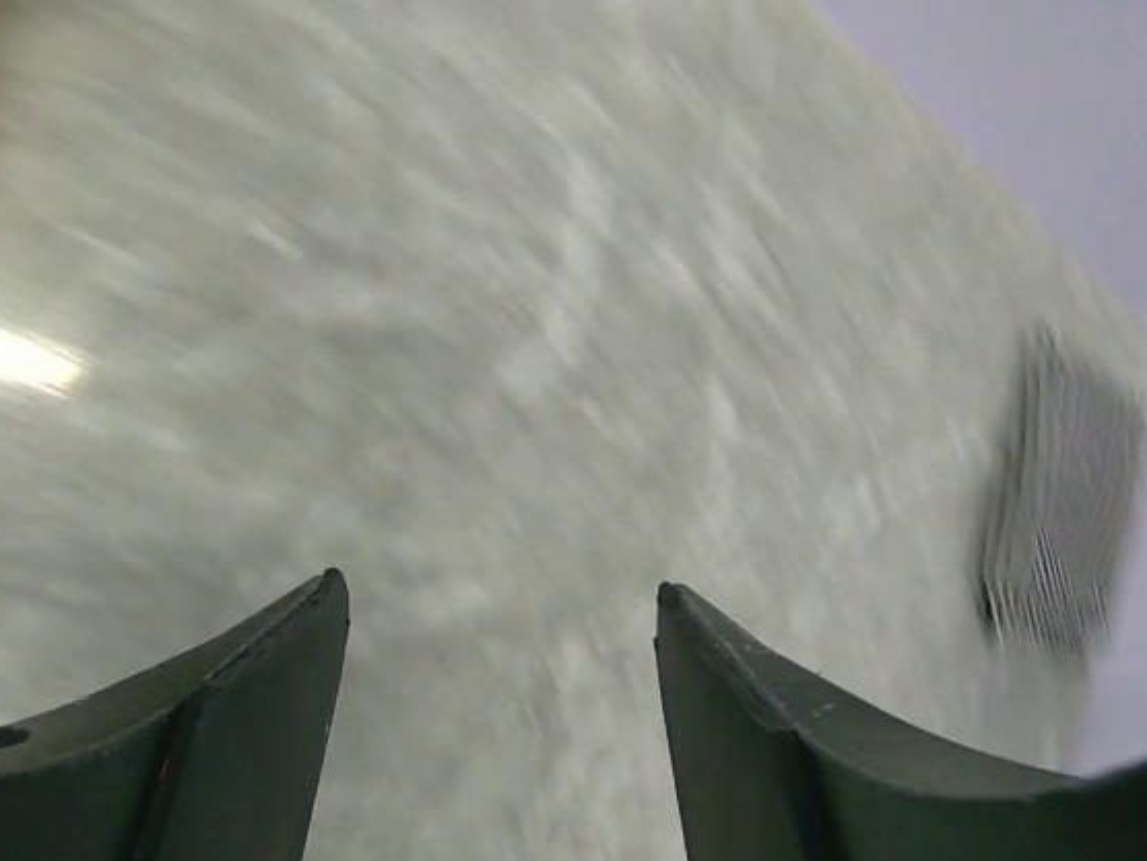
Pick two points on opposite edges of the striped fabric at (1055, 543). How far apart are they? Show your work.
True span ≈ 24.8 cm
Edge pixels: (1033, 642), (1095, 370)
Span in pixels = √((1095 - 1033)² + (642 - 370)²) = 279 px
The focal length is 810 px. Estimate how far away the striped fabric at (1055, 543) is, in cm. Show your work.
Distance from the camera = focal length × true span / span in pixels = 810 × 24.8 / 279 = 72.0 cm
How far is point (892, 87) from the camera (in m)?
0.538
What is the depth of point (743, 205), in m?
0.470
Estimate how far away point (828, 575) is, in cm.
52.9
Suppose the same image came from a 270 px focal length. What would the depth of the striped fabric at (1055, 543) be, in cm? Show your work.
Distance from the camera = focal length × true span / span in pixels = 270 × 24.8 / 279 = 24.0 cm
